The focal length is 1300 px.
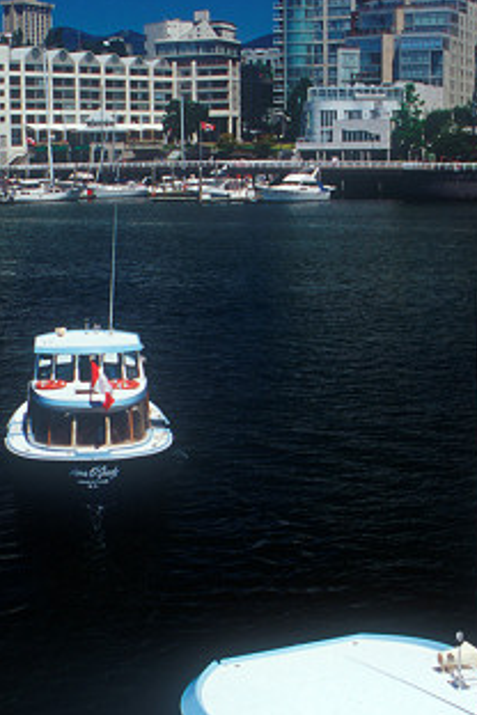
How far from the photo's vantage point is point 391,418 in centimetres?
4626

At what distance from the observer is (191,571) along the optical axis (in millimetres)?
29277

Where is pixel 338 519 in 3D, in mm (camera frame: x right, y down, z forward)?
(2554, 4159, 33414)

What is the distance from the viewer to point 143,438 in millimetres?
34856

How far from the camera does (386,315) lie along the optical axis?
75.0m

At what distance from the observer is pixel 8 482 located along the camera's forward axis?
36652 mm

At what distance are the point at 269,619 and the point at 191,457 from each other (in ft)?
46.5

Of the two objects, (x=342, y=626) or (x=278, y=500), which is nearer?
(x=342, y=626)

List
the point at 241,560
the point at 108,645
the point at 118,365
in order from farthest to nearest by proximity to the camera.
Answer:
1. the point at 118,365
2. the point at 241,560
3. the point at 108,645

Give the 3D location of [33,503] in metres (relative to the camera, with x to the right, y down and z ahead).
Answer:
(-5.39, 3.83, 33.93)

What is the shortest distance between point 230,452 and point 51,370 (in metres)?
7.87

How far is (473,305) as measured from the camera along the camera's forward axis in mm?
77220

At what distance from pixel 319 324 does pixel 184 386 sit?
2038 cm

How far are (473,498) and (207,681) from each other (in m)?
24.1

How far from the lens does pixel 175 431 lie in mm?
43784

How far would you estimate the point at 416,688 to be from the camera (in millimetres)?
12272

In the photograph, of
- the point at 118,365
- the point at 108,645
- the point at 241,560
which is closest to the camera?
the point at 108,645

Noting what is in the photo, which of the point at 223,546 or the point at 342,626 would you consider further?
the point at 223,546

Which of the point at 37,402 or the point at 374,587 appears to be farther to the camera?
the point at 37,402

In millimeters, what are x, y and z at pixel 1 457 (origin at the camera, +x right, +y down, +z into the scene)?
(-7365, 3103, 40084)

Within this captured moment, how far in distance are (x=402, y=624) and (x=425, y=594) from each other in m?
1.91

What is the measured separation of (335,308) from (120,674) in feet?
185

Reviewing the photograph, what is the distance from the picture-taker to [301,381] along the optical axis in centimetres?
5402
